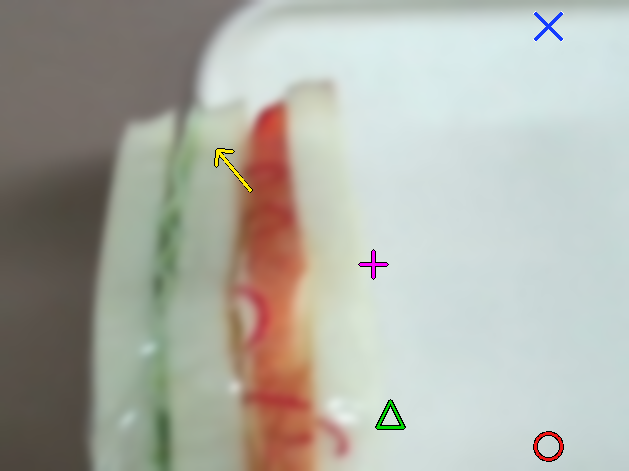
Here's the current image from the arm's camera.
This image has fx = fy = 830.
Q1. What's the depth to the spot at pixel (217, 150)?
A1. 6.5 in

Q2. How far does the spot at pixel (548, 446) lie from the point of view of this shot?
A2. 13.1 in

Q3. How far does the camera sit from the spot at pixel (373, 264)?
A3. 12.4 in

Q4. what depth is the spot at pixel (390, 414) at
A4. 12.8 in

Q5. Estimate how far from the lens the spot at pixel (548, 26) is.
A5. 12.0 in

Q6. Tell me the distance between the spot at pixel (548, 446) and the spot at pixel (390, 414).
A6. 2.7 in

